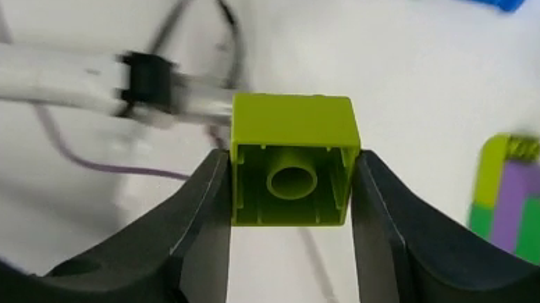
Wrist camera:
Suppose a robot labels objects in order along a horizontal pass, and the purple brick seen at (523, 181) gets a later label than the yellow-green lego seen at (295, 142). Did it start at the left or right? left
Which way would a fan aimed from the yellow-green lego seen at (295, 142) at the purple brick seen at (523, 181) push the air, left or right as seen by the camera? right
